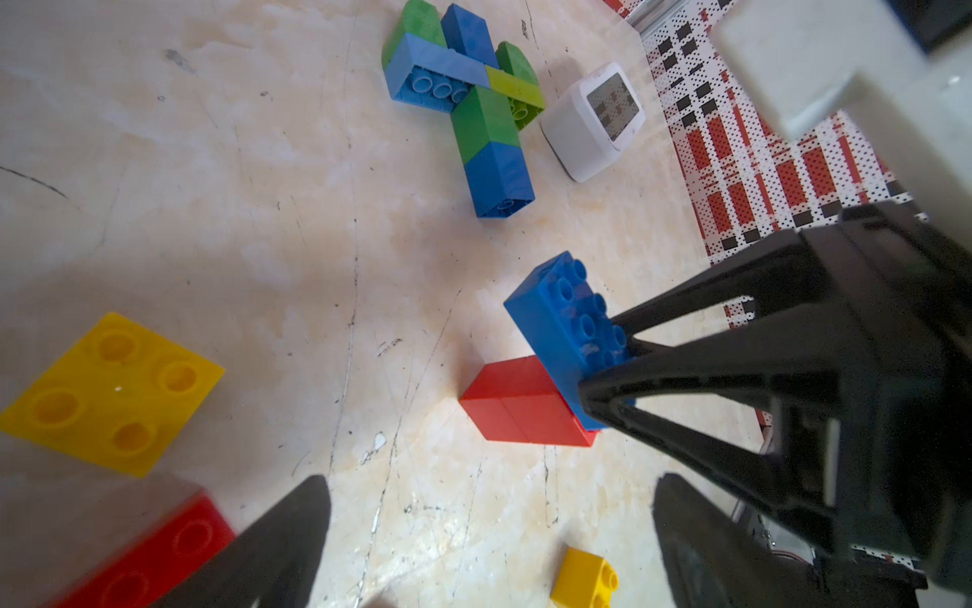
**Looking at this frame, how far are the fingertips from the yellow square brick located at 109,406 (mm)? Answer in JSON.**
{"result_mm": 104}

